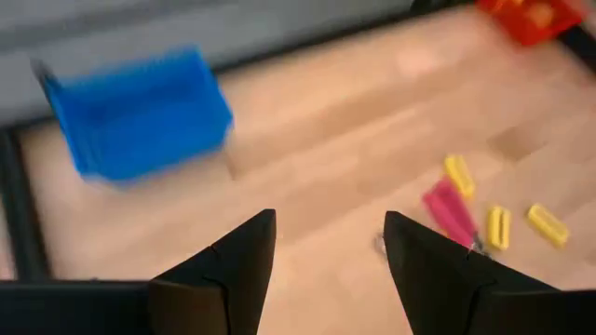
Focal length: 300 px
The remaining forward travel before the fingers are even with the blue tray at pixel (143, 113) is 27 cm.
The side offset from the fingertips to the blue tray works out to 20 cm left.
